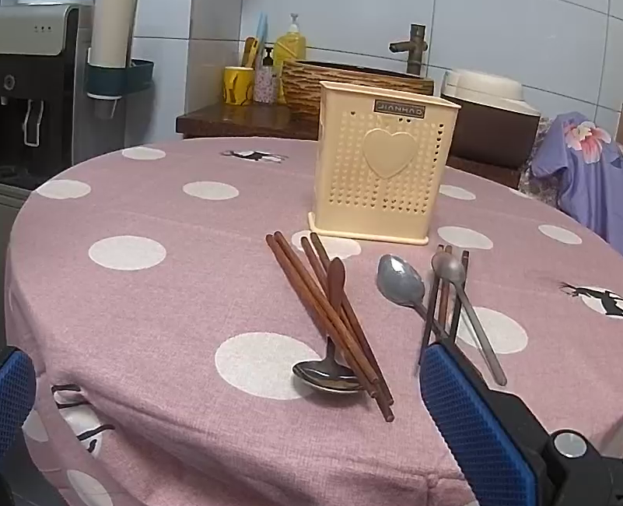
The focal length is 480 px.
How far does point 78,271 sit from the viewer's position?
359mm

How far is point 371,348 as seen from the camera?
1.085 feet

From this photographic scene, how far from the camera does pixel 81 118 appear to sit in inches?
35.79

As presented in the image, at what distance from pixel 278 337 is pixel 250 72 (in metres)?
1.11

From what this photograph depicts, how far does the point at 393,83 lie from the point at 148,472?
3.027 ft

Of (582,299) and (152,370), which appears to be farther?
(582,299)

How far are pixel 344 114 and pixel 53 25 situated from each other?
2.257ft

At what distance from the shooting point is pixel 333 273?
39.4cm

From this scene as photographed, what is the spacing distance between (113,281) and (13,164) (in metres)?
0.86

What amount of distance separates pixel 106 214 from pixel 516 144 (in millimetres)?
831

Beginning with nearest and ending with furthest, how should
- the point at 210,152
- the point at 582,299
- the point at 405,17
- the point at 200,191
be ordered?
the point at 582,299 → the point at 200,191 → the point at 210,152 → the point at 405,17

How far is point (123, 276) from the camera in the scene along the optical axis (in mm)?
366

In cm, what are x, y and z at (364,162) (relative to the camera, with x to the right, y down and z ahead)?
(5.5, -9.0, 47.4)

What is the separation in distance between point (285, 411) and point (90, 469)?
159mm

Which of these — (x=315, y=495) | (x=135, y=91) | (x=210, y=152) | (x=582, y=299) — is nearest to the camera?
(x=315, y=495)

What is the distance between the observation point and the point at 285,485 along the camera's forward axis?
230 mm

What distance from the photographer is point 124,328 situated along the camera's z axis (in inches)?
11.99

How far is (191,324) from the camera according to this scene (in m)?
0.33

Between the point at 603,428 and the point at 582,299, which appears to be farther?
the point at 582,299

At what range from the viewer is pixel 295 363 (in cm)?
28.7

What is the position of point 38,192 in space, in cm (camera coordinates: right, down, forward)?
(-32.1, -6.8, 49.6)

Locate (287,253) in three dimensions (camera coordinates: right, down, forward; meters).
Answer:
(-0.022, 0.000, 0.436)

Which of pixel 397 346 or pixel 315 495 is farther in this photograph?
pixel 397 346
